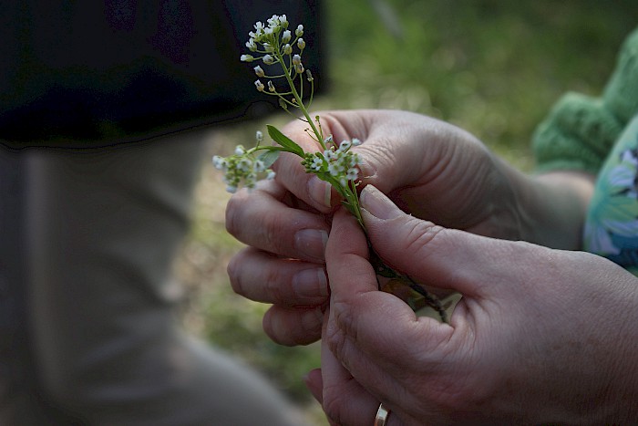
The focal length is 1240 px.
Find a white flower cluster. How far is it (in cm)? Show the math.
Location: (275, 49)
Edges: (272, 93), (278, 15)
Apparent span = √((278 − 272)² + (93 − 15)²) = 78 px
True span ≈ 3.0 cm
Depth = focal length × true span ÷ apparent span = 1240 × 3.0 ÷ 78 = 47.7 cm
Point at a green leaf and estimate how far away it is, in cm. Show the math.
Location: (284, 140)
Edges: (266, 126), (303, 155)
Apparent span = √((303 − 266)² + (155 − 126)²) = 47 px
True span ≈ 1.9 cm
Depth = focal length × true span ÷ apparent span = 1240 × 1.9 ÷ 47 = 50.1 cm
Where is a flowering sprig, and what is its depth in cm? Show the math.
Location: (313, 162)
Edges: (251, 31), (445, 321)
Apparent span = √((445 − 251)² + (321 − 31)²) = 349 px
True span ≈ 13.4 cm
Depth = focal length × true span ÷ apparent span = 1240 × 13.4 ÷ 349 = 47.6 cm
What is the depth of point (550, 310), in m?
0.470
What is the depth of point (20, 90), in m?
0.637
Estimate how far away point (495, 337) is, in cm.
46.7
